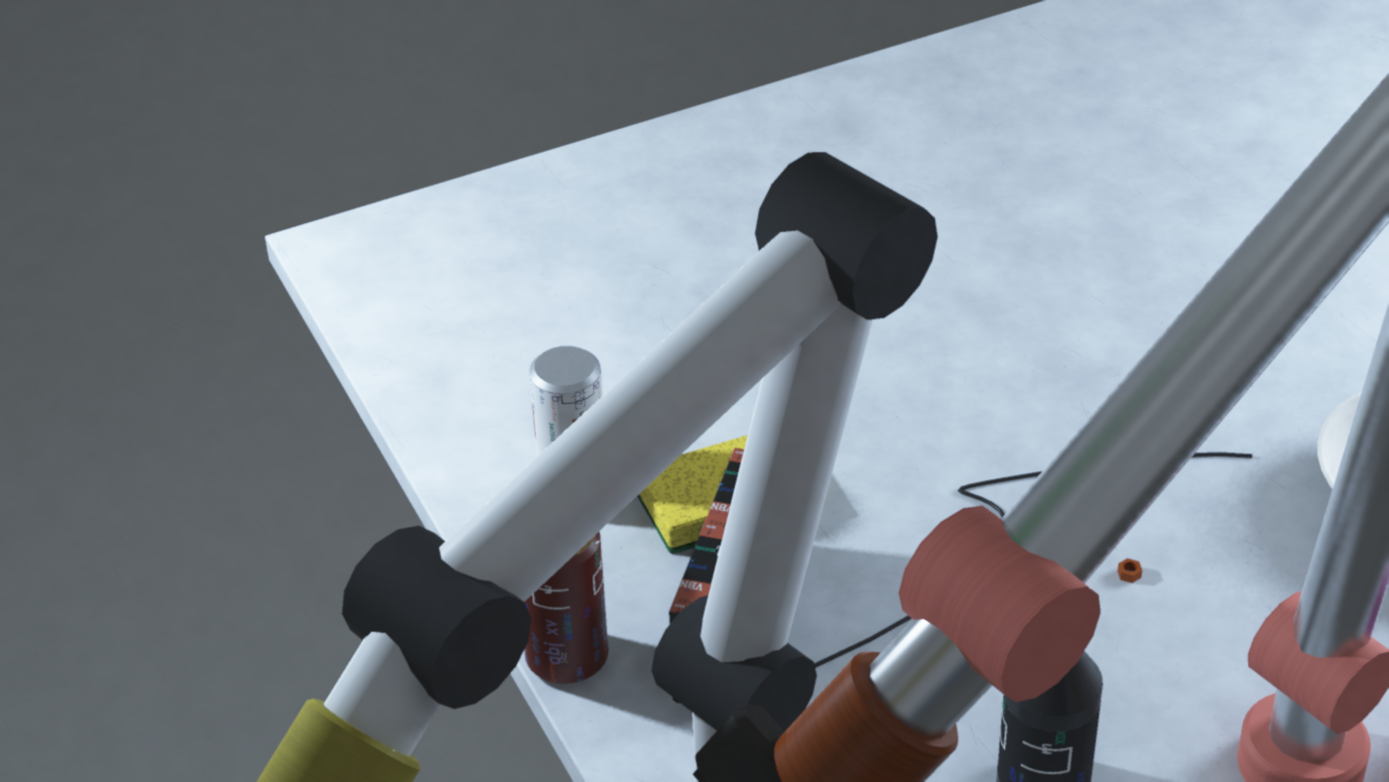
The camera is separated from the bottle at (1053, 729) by 1.61 metres.
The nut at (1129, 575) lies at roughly 1.83 metres from the camera.
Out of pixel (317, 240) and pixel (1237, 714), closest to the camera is pixel (1237, 714).
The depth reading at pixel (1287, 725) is 1.65 metres.
